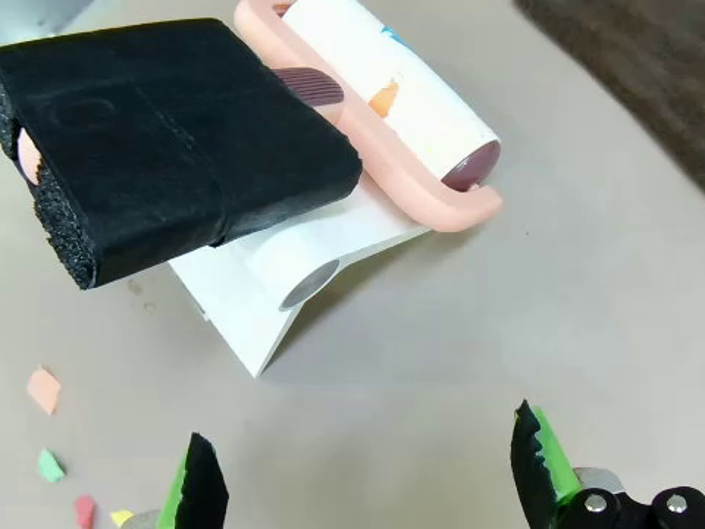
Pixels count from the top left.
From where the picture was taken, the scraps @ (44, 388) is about 25.3 centimeters away.
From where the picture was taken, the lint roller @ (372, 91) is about 18.9 centimeters away.
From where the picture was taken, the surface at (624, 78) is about 23.7 centimeters away.
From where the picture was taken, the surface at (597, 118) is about 24.4 centimeters away.
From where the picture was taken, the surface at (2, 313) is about 26.4 centimeters away.
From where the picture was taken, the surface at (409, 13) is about 26.5 centimeters away.
